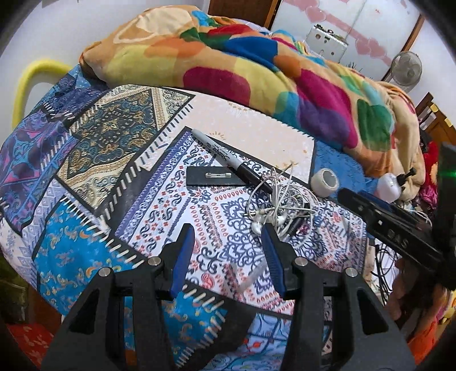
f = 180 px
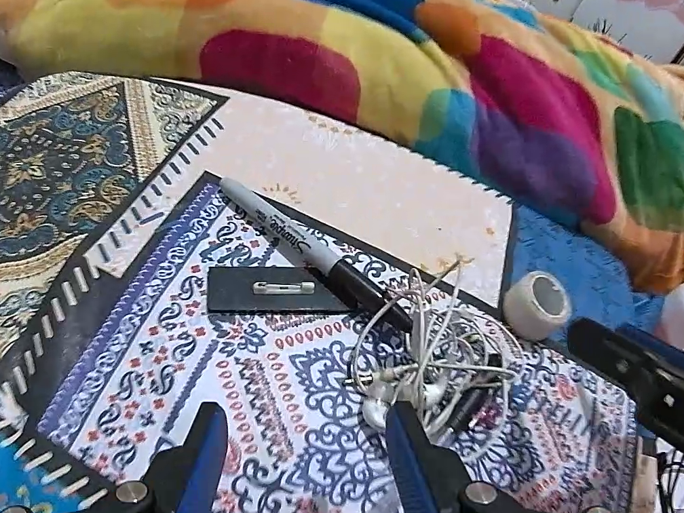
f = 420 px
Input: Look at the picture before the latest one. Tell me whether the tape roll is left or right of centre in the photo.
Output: right
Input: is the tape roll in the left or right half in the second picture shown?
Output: right
